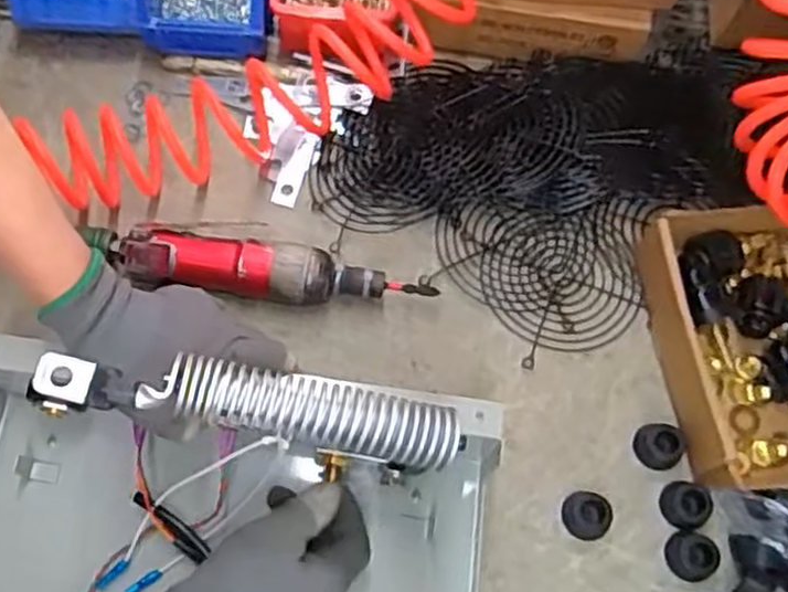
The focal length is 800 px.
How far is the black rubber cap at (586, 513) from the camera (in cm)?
51.7
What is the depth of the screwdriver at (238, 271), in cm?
57.3
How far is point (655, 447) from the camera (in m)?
0.52
